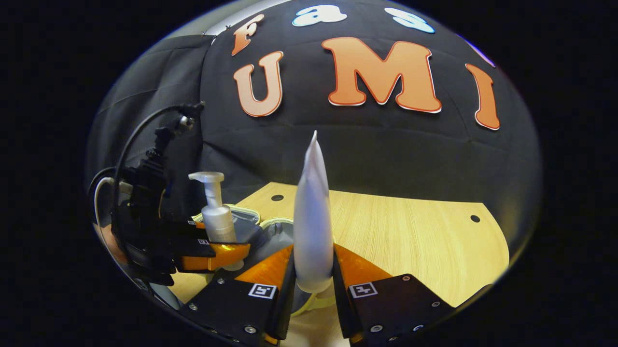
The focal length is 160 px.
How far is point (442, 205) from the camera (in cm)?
45.9
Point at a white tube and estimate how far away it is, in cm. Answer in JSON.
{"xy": [312, 204], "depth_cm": 10.2}
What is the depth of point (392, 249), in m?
0.335
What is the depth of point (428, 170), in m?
0.436
